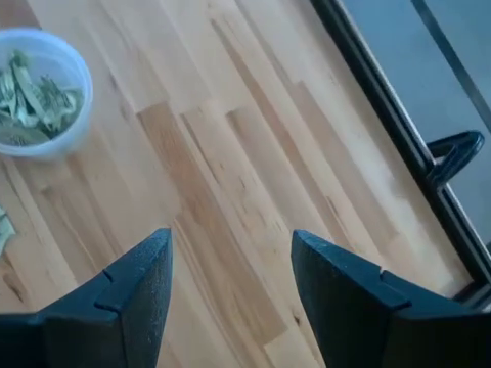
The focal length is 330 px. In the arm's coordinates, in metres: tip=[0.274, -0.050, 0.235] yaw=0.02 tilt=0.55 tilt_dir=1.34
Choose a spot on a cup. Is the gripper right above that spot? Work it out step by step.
Cup: pixel (21, 93)
Spot straight below the gripper: (179, 243)
Error right in the picture ≈ -0.143 m
Error up in the picture ≈ 0.124 m
Picture right, in the arm's axes = (cos(yaw), sin(yaw)) = (cos(0.02), sin(0.02)) = (1.000, 0.020)
Picture up, in the arm's axes = (-sin(yaw), cos(yaw)) = (-0.020, 1.000)
Move = error right × picture right + error up × picture up = -0.143 × (1.000, 0.020) + 0.124 × (-0.020, 1.000) = (-0.145, 0.121) m
New position = tip + move = (0.274, -0.050) + (-0.145, 0.121) = (0.129, 0.071) m
Length of the move = √((-0.145)² + 0.121²) = 0.189 m
Lined up (within 0.02 m)? 0.189 ≥ 0.02, so no
